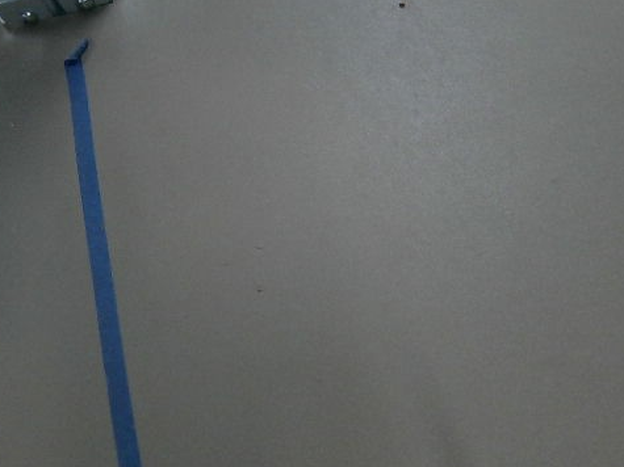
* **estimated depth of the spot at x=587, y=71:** 0.315 meters
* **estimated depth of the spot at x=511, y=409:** 0.266 meters
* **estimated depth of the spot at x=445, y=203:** 0.298 meters
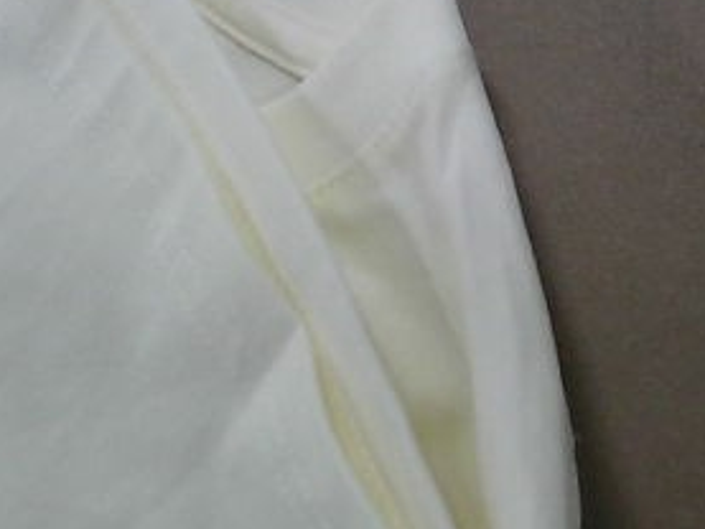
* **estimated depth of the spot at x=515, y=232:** 0.212 meters
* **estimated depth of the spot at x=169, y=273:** 0.234 meters
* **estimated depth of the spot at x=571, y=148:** 0.217 meters
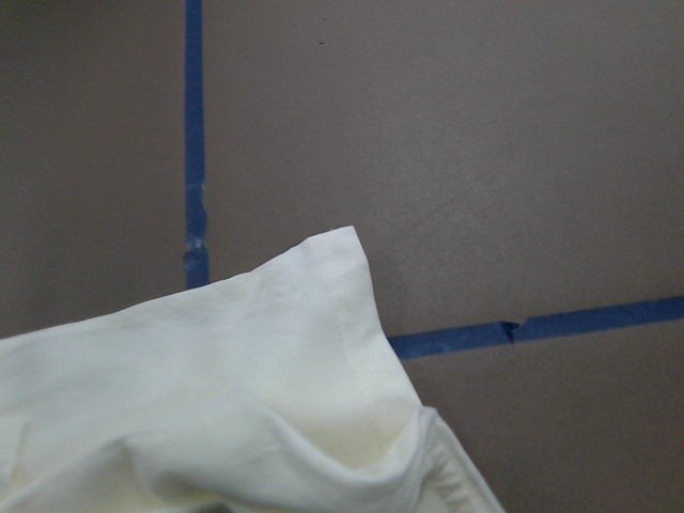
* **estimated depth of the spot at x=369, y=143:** 0.255 meters
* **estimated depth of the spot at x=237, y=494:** 0.172 meters
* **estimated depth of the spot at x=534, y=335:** 0.207 meters
